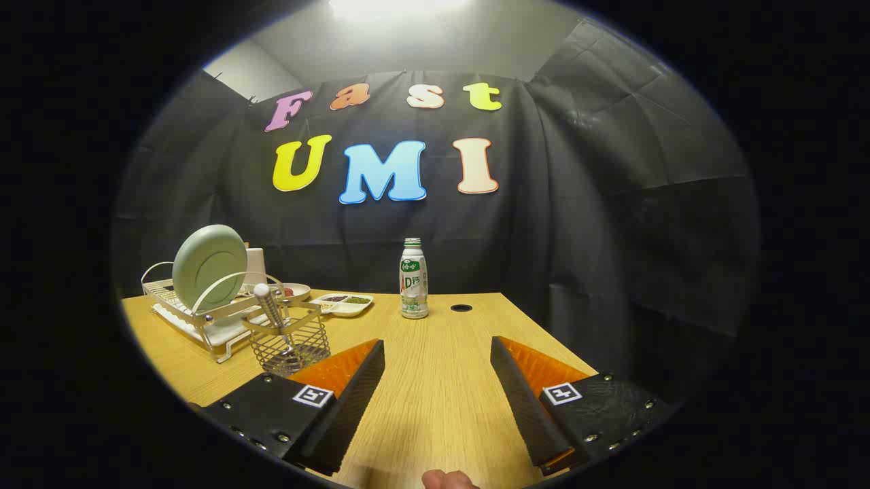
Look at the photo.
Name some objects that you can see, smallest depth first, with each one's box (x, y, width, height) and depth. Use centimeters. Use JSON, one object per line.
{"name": "white green bottle", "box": [400, 238, 28, 81], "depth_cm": 46.6}
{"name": "white divided tray", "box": [310, 293, 64, 24], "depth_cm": 46.8}
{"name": "colorful letter decoration", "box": [273, 134, 59, 58], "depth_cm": 74.7}
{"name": "colorful letter decoration", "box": [339, 141, 88, 63], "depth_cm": 80.5}
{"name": "colorful letter decoration", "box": [406, 84, 39, 25], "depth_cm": 80.8}
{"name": "colorful letter decoration", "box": [452, 138, 47, 56], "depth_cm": 82.1}
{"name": "colorful letter decoration", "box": [463, 82, 39, 29], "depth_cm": 82.9}

